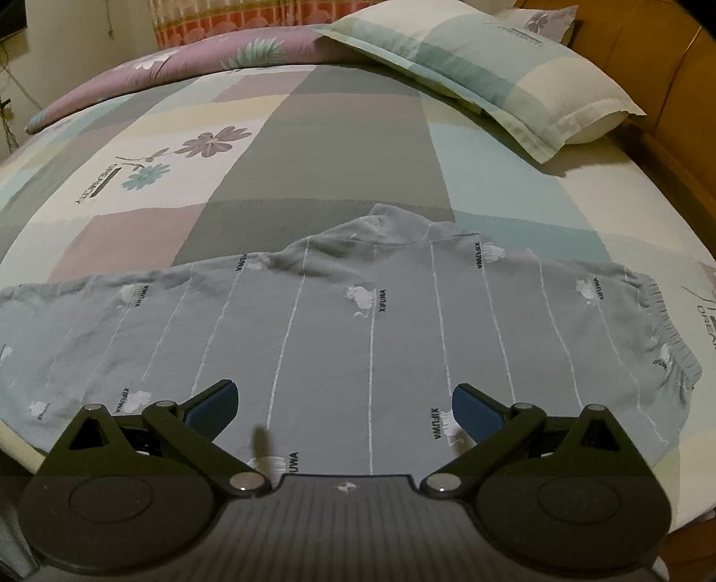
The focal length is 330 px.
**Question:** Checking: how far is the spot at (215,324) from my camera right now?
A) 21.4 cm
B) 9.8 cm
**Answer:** A

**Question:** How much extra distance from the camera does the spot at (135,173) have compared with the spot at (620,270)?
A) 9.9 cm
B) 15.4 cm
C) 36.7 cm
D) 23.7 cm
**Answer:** B

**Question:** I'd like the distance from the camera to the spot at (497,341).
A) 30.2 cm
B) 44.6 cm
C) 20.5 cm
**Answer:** C

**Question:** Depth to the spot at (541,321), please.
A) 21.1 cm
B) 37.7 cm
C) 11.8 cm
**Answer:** A

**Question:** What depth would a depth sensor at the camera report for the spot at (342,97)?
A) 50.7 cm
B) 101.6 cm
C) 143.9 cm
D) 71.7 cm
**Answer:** A

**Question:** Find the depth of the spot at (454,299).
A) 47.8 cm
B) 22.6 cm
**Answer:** B

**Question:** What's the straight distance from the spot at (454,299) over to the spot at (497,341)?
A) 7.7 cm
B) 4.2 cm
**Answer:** B

